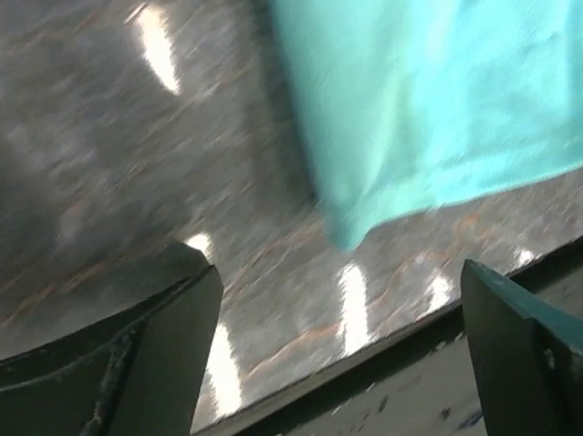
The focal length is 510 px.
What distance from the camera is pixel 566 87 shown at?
0.17 metres

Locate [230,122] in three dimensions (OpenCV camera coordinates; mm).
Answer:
(-17, -26, 141)

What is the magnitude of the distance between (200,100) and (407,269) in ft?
0.36

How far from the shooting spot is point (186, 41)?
0.13 metres

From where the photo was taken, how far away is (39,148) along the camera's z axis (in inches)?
4.75

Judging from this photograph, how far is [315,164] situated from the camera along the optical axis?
0.15m

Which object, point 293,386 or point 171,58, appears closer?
point 171,58

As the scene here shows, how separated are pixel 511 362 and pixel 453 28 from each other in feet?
0.33

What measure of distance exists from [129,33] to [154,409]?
84 millimetres

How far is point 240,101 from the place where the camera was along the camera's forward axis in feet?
0.46

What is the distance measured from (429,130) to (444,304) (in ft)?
0.32

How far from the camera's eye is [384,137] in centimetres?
14.8

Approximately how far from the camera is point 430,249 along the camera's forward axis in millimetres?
204

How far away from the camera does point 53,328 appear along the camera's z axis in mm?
137

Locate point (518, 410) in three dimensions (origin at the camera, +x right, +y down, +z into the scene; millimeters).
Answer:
(45, 39, 96)

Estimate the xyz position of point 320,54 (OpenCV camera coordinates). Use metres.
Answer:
(0.008, -0.043, 0.132)

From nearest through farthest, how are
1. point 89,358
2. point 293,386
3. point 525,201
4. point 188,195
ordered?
point 89,358
point 188,195
point 293,386
point 525,201

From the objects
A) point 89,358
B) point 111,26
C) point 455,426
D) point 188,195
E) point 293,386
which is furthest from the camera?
point 455,426

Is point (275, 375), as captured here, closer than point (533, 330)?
No

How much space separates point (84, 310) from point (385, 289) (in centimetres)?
11.0

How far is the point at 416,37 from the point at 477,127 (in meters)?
0.04

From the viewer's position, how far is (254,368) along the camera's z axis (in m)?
0.18

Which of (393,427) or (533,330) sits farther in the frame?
(393,427)
